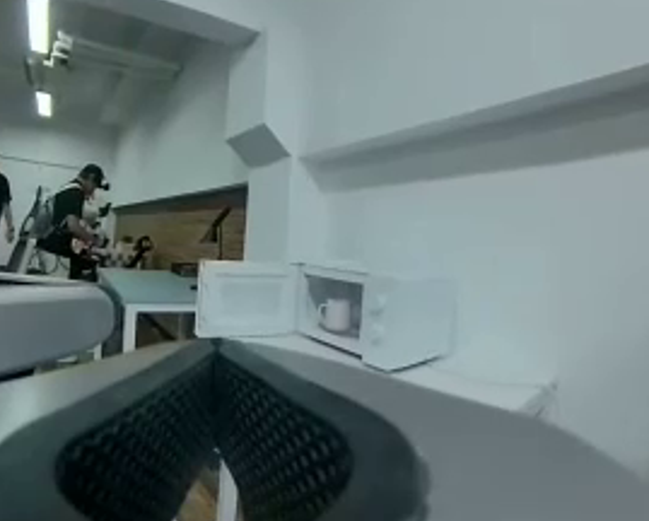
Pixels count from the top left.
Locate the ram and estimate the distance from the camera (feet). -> The camera can't see the ram from here.
nearer the camera? pixel (x=324, y=56) or the distant small white microwave oven at (x=387, y=317) -> The distant small white microwave oven at (x=387, y=317).
Estimate the camera's range to pixel (x=544, y=215). -> 3.4 feet.
